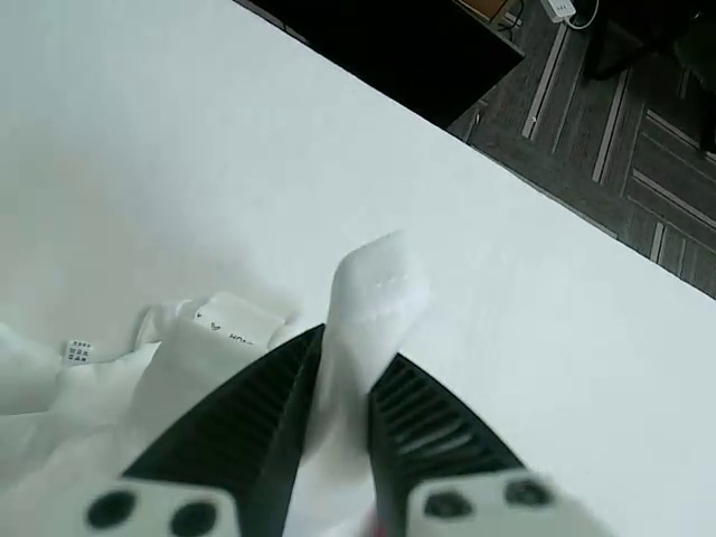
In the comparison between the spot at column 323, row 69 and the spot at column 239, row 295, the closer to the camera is the spot at column 239, row 295.
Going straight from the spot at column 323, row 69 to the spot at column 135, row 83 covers 119 millimetres.
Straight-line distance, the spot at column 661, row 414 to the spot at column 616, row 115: 1477 millimetres.
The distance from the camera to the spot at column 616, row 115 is 1589 millimetres.
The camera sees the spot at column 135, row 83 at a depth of 300 millimetres.
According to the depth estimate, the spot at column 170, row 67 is 310 millimetres from the camera.
